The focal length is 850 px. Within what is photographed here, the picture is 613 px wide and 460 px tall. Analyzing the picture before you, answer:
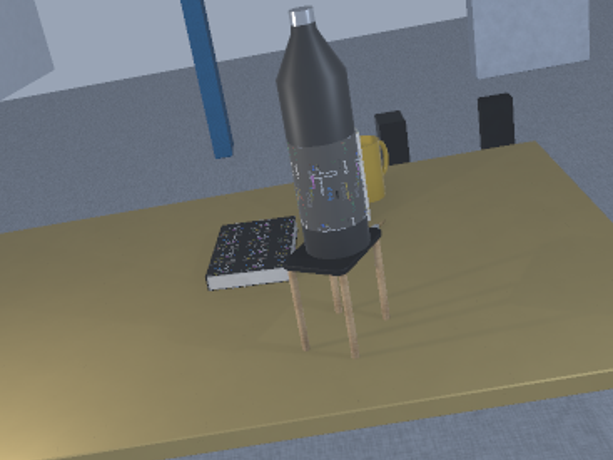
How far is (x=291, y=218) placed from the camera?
5.043 feet

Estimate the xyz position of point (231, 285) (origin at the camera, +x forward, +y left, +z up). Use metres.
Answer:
(1.383, 0.123, -0.090)

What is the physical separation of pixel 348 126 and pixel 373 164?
0.54m

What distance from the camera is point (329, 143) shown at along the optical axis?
1043 millimetres

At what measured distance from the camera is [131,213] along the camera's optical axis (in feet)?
5.80

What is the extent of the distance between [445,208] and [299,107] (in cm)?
57.8

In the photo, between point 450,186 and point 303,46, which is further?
point 450,186

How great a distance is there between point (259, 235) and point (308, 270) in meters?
0.41

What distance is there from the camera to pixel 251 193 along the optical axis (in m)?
1.76

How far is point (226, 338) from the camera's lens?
123.9 cm

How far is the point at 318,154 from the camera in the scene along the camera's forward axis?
1048mm

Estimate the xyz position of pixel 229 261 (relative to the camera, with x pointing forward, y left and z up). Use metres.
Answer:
(1.413, 0.128, -0.053)

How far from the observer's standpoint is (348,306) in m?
1.10

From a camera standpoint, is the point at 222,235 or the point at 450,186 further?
the point at 450,186

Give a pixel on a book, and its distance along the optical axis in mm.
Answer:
(251,253), 1429 mm

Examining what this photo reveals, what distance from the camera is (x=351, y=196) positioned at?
42.54 inches

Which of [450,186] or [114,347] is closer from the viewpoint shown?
[114,347]

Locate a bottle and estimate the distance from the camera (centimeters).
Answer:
(321, 143), 104.1 centimeters

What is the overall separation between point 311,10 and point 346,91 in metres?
0.10
